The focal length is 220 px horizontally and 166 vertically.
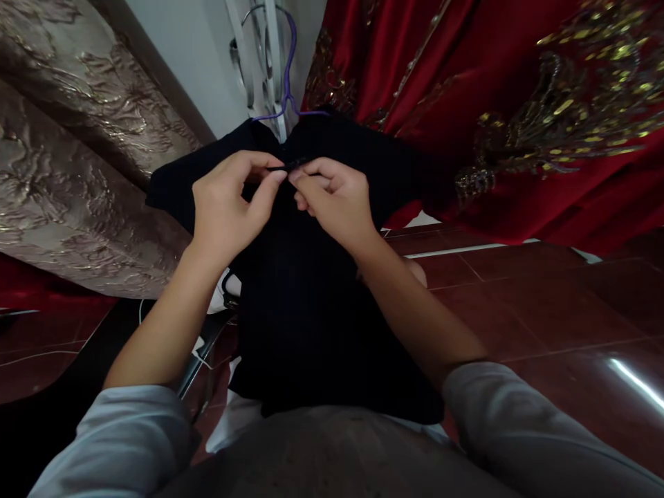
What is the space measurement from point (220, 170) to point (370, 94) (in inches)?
15.91

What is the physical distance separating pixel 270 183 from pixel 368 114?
0.367 meters

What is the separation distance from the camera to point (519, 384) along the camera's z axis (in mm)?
256

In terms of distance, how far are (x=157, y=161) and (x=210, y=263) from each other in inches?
13.17

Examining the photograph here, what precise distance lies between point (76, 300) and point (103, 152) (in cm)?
53.1

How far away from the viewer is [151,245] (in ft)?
1.242

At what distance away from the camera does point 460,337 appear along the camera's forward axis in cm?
28.5

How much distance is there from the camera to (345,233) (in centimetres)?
23.0

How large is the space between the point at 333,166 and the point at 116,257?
0.421 meters

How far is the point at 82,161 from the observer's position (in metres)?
0.233

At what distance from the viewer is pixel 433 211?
416 mm

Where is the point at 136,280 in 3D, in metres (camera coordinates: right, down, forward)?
(-0.420, 0.092, 0.392)

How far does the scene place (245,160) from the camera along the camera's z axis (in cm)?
16.8

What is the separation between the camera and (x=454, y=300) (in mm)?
1397

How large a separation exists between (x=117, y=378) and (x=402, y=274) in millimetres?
328

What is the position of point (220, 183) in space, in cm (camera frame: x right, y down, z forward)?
(-9.0, -7.0, 16.1)

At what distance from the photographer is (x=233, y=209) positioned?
173mm

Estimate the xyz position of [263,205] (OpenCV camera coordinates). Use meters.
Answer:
(-0.064, -0.053, 0.195)
